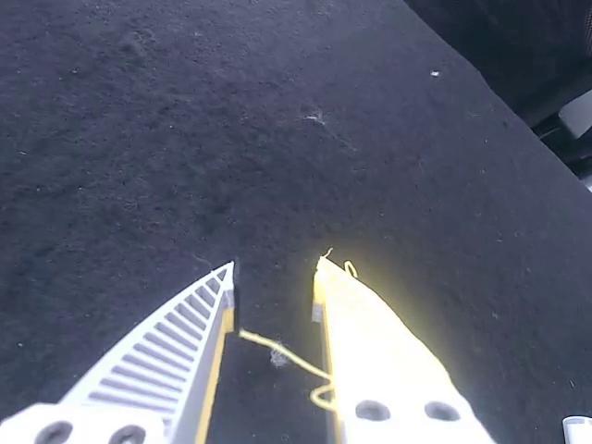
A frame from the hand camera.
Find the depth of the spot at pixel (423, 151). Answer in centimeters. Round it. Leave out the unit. 29
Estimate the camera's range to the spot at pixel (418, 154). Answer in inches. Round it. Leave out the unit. 11
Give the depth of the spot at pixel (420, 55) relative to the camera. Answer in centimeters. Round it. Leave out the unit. 35
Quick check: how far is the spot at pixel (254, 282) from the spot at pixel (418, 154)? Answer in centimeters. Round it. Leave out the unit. 16
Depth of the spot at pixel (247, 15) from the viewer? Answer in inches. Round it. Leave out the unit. 11
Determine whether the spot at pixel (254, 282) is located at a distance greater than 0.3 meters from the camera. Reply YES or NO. NO.
